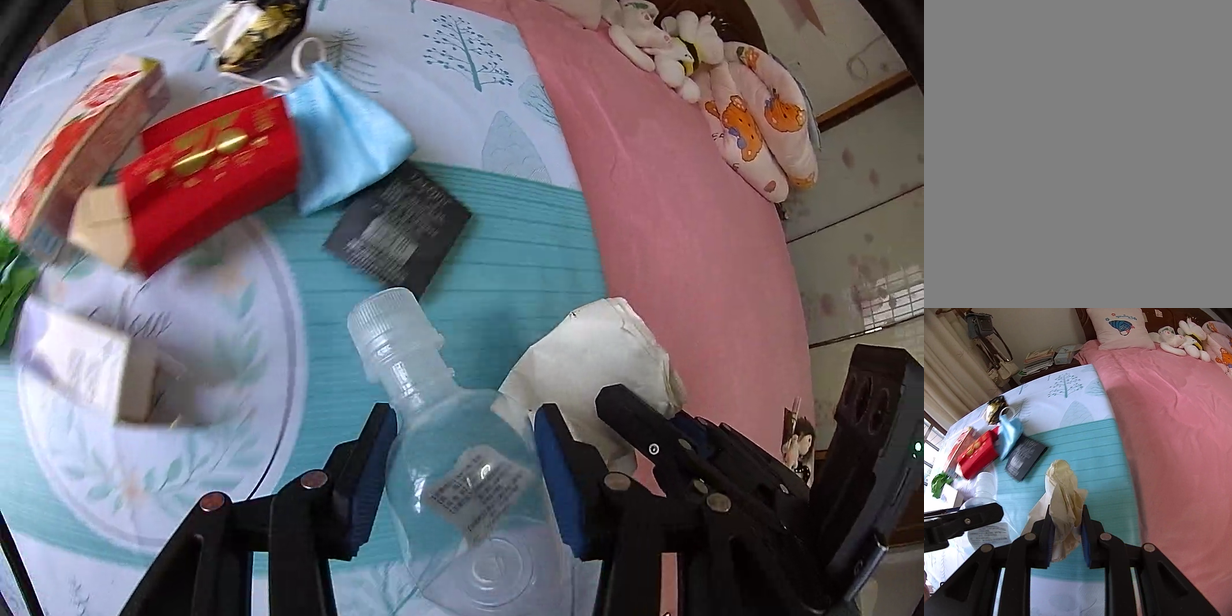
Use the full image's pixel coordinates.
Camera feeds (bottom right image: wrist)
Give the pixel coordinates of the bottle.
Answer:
(983, 488)

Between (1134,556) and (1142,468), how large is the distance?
0.278 m

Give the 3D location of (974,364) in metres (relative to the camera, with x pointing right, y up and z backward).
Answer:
(-0.585, 0.596, -0.544)

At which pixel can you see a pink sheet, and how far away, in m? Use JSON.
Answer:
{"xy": [1185, 450], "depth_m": 0.307}

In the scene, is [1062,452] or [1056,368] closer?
[1062,452]

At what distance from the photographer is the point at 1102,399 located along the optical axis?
0.257 metres

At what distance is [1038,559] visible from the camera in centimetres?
6.2

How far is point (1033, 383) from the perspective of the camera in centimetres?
37.2

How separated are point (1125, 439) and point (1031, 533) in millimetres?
337

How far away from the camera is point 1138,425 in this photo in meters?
0.370

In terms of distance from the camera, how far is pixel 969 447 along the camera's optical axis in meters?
0.224

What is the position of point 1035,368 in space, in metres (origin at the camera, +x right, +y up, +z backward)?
(-0.281, 0.667, -0.828)

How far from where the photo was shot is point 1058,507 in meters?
0.100

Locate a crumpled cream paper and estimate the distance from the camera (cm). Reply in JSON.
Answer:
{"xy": [1063, 495], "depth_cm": 10.5}

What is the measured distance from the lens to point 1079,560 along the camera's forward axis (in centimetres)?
13.9

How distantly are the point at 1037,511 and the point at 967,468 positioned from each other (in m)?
0.209

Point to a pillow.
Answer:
[1120,326]

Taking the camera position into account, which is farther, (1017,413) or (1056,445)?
(1017,413)

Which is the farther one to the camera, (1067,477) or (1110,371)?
(1110,371)

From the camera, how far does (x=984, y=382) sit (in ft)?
2.129

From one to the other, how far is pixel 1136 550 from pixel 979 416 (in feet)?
1.698
